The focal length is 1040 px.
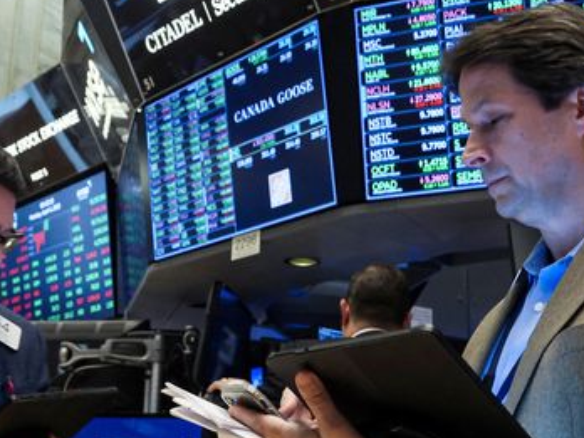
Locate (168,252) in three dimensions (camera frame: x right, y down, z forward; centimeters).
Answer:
(-65, 18, 539)

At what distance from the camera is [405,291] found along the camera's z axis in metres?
3.39

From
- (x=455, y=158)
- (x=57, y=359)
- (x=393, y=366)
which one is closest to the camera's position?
(x=393, y=366)

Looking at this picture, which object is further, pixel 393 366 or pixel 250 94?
pixel 250 94

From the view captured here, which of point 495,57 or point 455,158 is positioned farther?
point 455,158

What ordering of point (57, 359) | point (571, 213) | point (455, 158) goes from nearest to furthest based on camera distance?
1. point (571, 213)
2. point (455, 158)
3. point (57, 359)

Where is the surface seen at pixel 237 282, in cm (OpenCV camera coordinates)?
(-30, 34, 559)

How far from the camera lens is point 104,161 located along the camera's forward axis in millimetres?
6519

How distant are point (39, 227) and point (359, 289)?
13.4 feet

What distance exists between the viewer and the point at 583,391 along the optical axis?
144cm

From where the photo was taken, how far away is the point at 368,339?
4.08ft

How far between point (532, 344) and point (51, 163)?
19.6 feet

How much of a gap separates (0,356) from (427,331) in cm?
147

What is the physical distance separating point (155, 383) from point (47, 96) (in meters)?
3.25

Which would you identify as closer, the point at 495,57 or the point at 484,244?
the point at 495,57

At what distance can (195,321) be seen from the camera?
6553mm

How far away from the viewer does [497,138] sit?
1805mm

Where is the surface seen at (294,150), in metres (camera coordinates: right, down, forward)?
(0.01, -0.30, 4.60)

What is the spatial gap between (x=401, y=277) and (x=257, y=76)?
1.73m

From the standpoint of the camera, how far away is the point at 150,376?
470 centimetres

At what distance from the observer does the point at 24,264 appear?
281 inches

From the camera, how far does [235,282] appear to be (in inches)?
220

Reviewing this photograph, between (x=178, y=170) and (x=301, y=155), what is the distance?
36.4 inches
